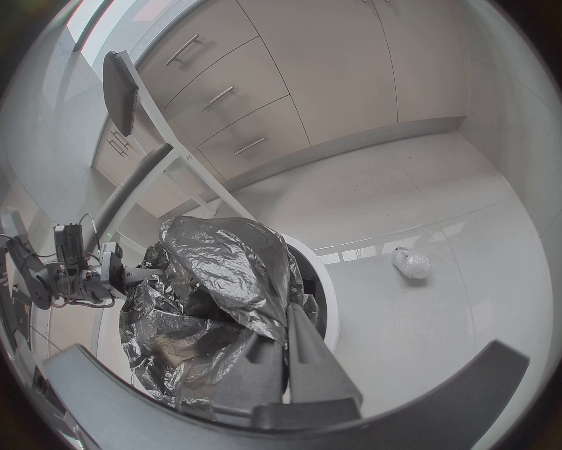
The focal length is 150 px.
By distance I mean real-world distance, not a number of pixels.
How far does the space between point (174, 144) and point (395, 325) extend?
707 millimetres

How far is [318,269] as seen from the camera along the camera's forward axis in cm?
15.8

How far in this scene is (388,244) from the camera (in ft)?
1.180

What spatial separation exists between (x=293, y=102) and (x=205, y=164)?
486 mm

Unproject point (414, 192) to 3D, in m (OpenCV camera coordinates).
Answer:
(0.440, -0.106, 0.393)

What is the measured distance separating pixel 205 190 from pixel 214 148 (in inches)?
11.25

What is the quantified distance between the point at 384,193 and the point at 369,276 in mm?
287

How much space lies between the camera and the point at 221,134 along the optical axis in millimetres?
538

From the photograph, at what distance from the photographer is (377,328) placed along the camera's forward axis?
0.876 feet

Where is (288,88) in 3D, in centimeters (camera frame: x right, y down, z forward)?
(2.4, -45.2, 40.1)

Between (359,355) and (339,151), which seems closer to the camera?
(359,355)

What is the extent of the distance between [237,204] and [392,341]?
2.006 feet

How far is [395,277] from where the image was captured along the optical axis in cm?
30.7

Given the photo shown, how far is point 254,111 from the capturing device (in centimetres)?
47.0

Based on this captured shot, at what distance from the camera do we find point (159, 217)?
1.036 meters

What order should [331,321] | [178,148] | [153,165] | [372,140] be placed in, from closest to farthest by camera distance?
[331,321] → [153,165] → [178,148] → [372,140]

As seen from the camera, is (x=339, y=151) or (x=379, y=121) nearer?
(x=379, y=121)

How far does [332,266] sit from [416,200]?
34.6 cm

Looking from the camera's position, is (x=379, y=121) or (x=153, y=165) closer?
(x=153, y=165)

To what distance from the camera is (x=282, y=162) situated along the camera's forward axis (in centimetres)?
71.9

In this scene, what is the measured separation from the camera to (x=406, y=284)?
0.288m

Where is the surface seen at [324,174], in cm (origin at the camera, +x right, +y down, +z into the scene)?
(18.4, -21.5, 62.2)

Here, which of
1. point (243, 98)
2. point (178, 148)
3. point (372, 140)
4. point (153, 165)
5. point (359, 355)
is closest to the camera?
point (359, 355)
